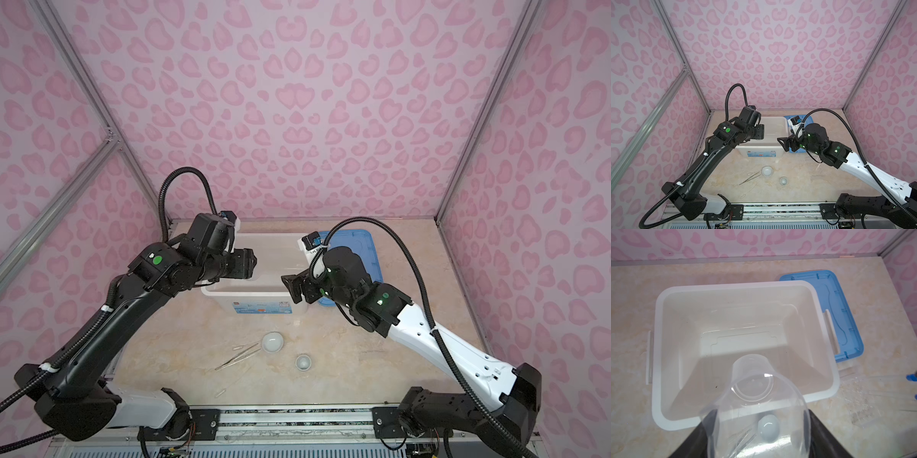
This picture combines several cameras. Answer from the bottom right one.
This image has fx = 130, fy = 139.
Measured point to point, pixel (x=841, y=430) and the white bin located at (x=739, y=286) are 47.7 centimetres apart.
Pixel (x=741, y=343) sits 40.9 centimetres from the camera.
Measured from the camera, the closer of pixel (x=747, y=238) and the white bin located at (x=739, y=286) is the white bin located at (x=739, y=286).
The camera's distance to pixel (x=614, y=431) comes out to 30.9 centimetres.
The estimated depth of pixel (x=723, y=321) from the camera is 37.0 centimetres.
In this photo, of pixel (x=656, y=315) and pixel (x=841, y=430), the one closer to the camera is pixel (x=656, y=315).
